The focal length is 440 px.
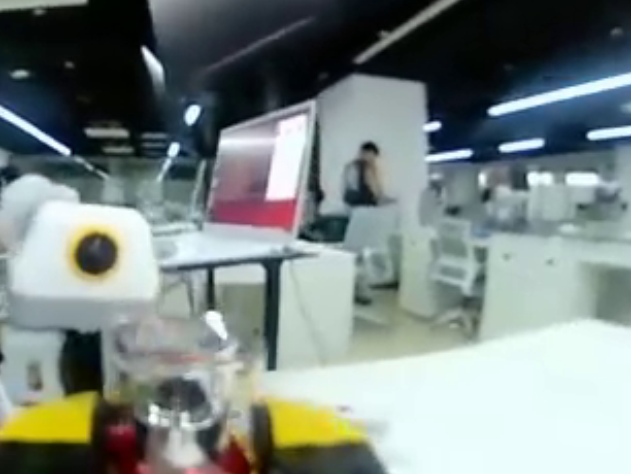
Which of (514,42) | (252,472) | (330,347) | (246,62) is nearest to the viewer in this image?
(252,472)

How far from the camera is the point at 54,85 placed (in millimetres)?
4405

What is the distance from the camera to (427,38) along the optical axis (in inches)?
164.28

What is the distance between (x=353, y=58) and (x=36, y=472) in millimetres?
5132

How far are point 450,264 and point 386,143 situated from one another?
197.2cm

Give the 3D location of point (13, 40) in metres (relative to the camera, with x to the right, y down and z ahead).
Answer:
(-2.759, -1.921, 3.054)

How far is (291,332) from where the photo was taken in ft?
7.126

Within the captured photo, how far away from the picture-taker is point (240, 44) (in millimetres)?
759

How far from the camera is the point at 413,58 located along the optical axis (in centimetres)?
473.4

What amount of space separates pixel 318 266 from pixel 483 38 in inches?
131.10

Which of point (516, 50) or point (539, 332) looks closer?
point (539, 332)

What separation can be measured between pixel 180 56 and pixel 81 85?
15.092ft

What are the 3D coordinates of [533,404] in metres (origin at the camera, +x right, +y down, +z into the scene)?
(0.316, 0.224, 0.511)

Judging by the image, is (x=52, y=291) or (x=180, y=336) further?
(x=52, y=291)

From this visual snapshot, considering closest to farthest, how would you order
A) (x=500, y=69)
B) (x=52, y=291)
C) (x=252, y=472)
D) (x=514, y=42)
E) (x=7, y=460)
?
1. (x=7, y=460)
2. (x=252, y=472)
3. (x=52, y=291)
4. (x=514, y=42)
5. (x=500, y=69)

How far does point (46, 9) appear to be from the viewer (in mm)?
2670

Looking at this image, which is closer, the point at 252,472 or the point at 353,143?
the point at 252,472

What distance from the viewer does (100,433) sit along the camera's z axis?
9.1 centimetres

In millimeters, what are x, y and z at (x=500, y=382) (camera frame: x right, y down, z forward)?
(299, 219, 603)

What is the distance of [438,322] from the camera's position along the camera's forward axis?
12.224 feet

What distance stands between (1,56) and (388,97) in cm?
445.8

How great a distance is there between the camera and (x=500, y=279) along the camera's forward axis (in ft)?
9.516

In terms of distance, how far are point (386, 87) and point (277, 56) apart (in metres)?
4.647
